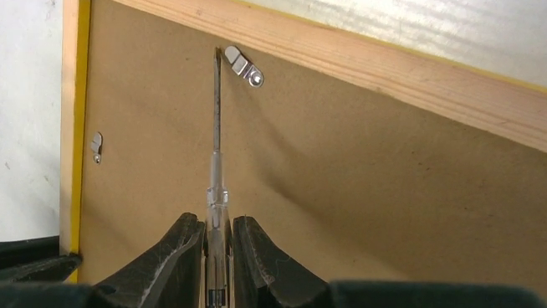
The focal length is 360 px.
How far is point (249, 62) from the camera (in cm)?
16.0
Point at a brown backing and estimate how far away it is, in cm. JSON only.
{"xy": [391, 194], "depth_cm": 14.0}
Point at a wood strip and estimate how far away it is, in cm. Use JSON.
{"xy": [529, 116], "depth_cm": 10.9}
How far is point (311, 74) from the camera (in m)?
0.146
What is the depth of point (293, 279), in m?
0.079
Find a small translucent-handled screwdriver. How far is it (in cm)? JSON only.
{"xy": [218, 255], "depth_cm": 12.4}
